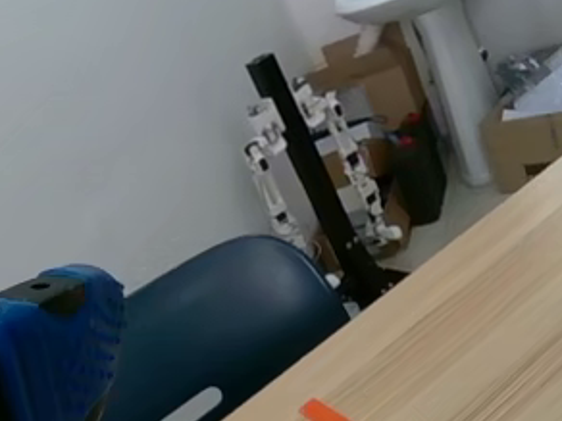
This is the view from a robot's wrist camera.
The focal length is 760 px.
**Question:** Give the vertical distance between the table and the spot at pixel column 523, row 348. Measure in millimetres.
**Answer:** Its height is 0mm.

